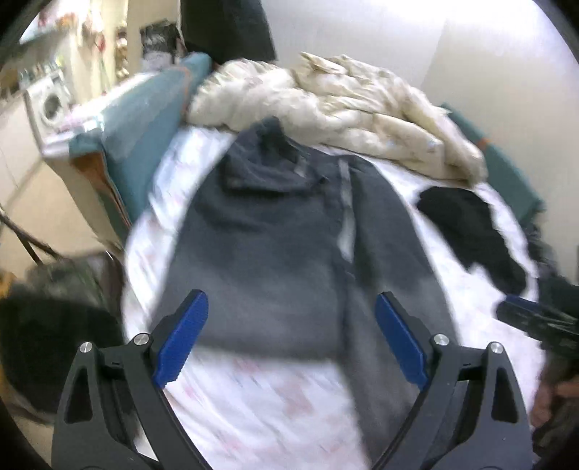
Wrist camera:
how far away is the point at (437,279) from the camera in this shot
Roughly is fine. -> 0.39 metres.
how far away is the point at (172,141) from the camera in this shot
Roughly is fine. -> 0.50 metres.
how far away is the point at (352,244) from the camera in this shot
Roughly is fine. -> 0.42 metres.
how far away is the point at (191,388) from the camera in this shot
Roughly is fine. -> 0.21 metres.
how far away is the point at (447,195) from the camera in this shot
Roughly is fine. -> 0.51 metres.
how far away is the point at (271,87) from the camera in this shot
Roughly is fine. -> 0.55 metres.
